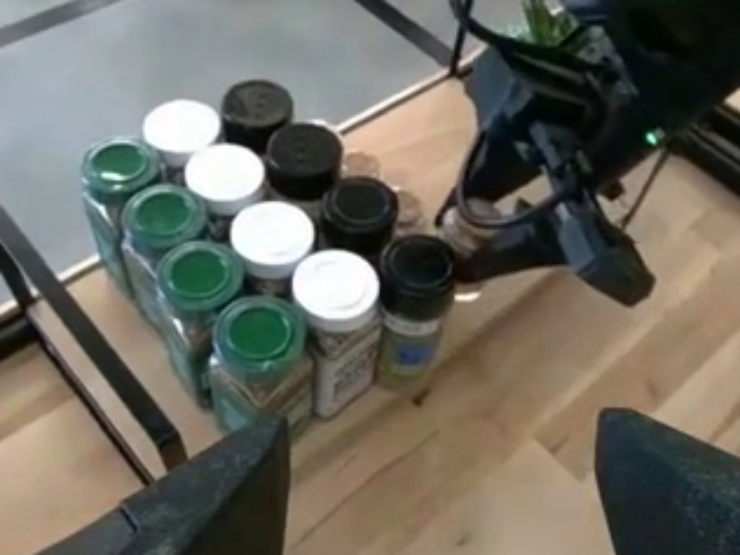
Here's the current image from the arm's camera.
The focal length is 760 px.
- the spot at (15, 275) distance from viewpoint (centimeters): 46.3
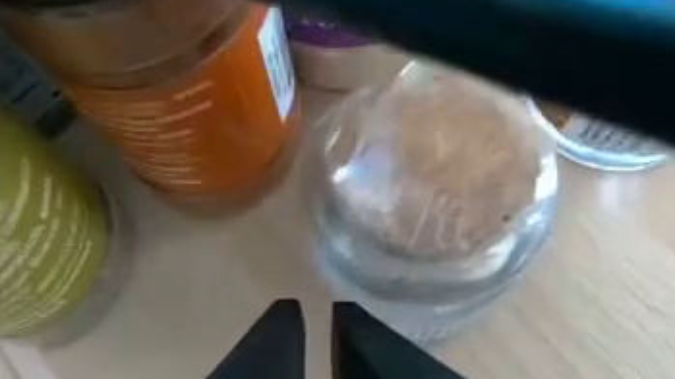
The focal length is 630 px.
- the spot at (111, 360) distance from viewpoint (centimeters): 14.3
